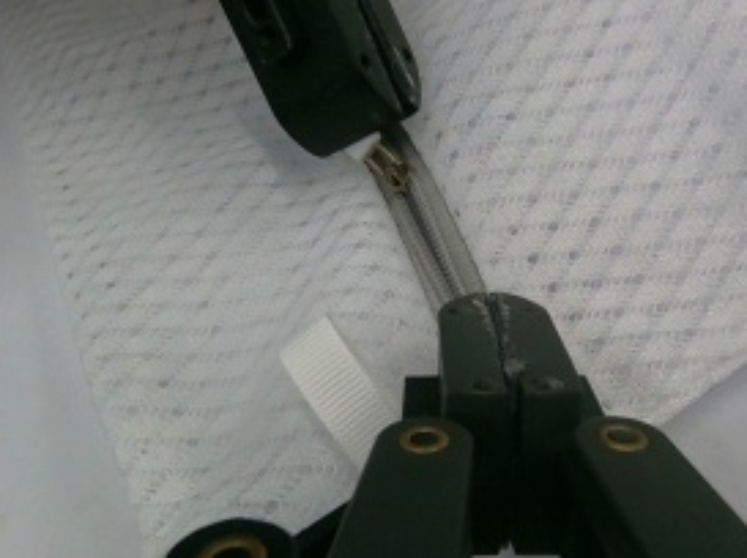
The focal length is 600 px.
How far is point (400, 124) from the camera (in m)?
0.135
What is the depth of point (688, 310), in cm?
11.0
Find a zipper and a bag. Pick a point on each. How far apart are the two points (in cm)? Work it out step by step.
Zipper: at (430, 247), depth ≈ 12.5 cm
Bag: at (699, 165), depth ≈ 12.4 cm
Difference across the image ≈ 5.8 cm
Depth difference = 12.5 - 12.4 = 0.1 cm
Distance = sqrt(difference across the image^2 + depth difference^2) = sqrt(5.8^2 + 0.1^2) = 5.8 cm
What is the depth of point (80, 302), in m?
0.137
